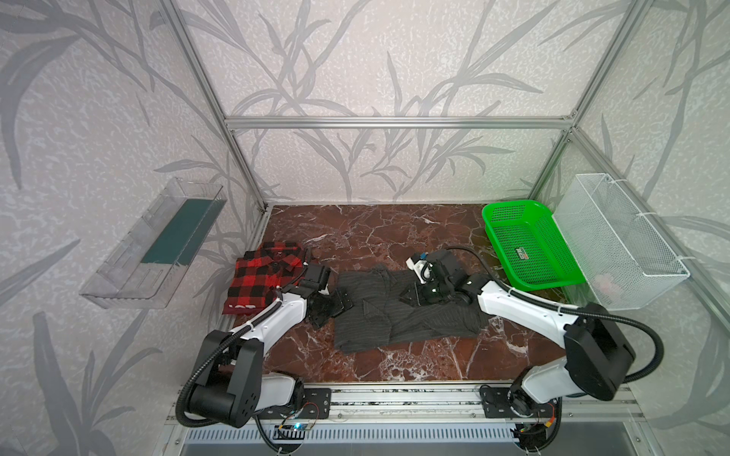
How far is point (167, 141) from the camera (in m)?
0.752
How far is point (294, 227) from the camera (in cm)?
116.9
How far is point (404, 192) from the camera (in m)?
1.253
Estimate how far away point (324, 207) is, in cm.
125.4
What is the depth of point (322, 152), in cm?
109.4
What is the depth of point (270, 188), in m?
1.218
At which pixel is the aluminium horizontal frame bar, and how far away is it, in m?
(268, 121), 0.958 m
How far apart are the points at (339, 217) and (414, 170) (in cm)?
37.5
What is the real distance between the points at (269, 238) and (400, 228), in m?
0.536
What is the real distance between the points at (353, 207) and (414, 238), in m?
0.315
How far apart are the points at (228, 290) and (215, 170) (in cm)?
41.0
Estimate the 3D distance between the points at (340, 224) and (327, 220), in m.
0.062
